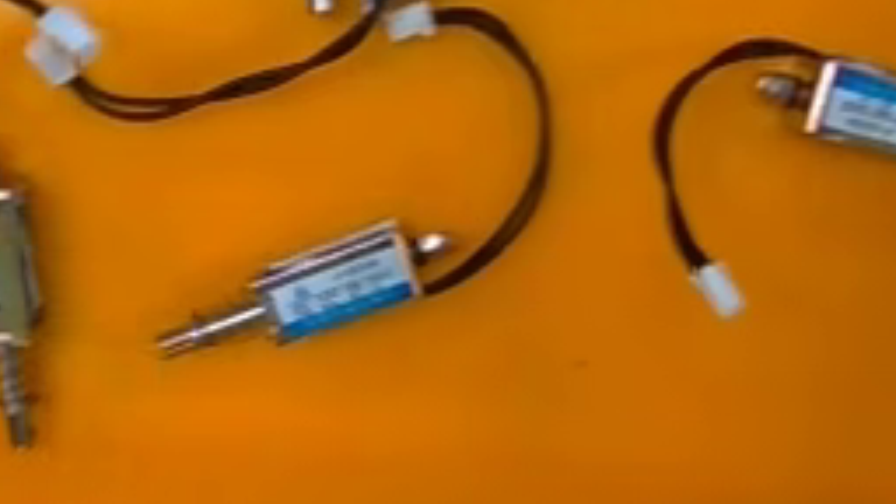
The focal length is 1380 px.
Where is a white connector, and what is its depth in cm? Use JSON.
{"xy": [64, 43], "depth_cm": 25.6}
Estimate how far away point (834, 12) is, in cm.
26.3
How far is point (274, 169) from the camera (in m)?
0.266
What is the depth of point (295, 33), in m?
0.259
